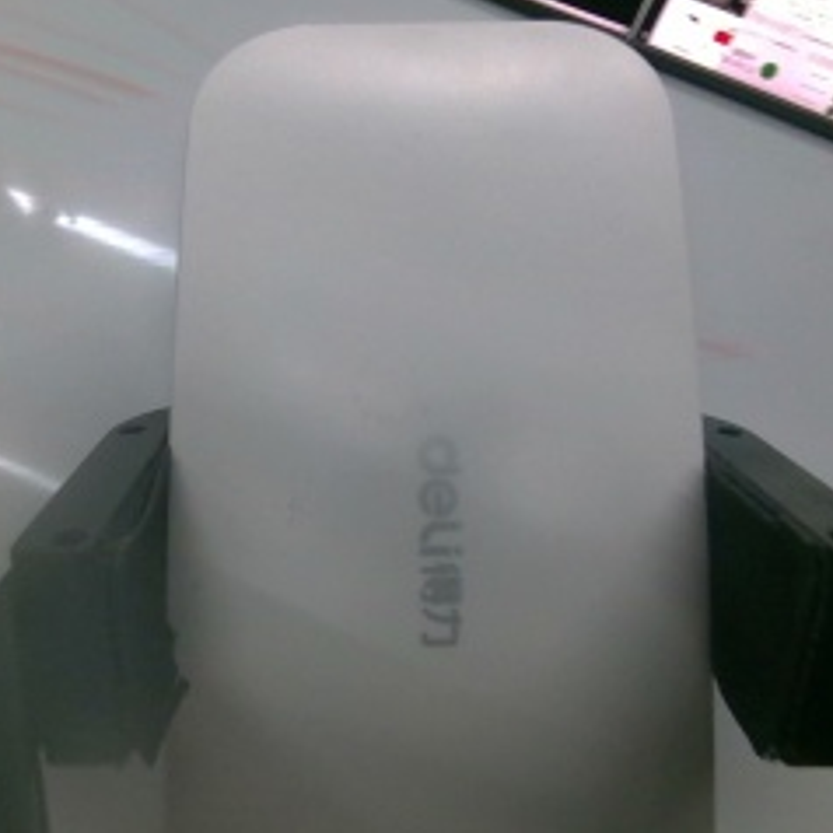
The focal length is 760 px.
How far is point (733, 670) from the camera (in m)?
0.081
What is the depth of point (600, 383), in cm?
8.5
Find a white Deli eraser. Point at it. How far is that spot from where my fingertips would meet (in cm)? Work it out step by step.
Where the fingertips would meet: at (416, 456), depth: about 11.2 cm
White Deli eraser: at (442, 561), depth: about 8.3 cm
Ahead = object depth - fingertip depth = 8.3 - 11.2 = -2.9 cm
Right of the fingertips: about 0.1 cm
Down from the fingertips: about 1.0 cm
Straight-line distance = sqrt(ahead^2 + right^2 + down^2) = sqrt((-2.9)^2 + 0.1^2 + 1.0^2) = 3.1 cm
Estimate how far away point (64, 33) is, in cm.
12.8
